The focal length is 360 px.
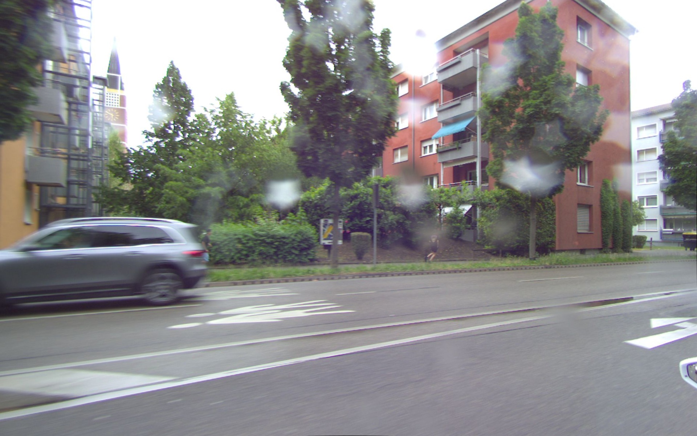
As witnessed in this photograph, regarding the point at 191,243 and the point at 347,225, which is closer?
the point at 191,243

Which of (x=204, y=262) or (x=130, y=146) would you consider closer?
(x=204, y=262)

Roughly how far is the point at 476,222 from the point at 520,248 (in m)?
2.76

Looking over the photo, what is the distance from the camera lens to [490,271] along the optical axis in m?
12.5

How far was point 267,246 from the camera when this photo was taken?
548 inches

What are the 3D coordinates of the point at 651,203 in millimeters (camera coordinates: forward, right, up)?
(43071, 36230, 1991)

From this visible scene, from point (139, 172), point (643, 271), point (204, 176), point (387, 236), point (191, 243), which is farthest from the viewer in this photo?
point (139, 172)

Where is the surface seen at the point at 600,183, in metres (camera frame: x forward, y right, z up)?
(23.17, 16.14, 2.33)

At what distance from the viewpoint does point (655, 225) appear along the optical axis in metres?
42.7

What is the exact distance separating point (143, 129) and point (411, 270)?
29.4 m

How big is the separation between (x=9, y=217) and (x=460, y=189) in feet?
73.1

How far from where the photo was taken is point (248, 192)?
79.9ft

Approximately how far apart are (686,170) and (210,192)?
3060 centimetres

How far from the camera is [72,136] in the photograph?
2044cm

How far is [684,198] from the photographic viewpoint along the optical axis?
22.3 m

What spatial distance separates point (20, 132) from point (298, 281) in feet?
27.3

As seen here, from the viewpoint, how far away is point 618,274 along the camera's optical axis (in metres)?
11.4

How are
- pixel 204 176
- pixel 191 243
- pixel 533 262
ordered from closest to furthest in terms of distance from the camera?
1. pixel 191 243
2. pixel 533 262
3. pixel 204 176

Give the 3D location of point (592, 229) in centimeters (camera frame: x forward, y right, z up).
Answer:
(2254, 1522, -51)

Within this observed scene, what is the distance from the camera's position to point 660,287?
882 centimetres

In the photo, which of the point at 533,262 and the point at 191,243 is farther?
the point at 533,262

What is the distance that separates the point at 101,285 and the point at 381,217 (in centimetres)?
1247

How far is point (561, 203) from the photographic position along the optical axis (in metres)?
20.6
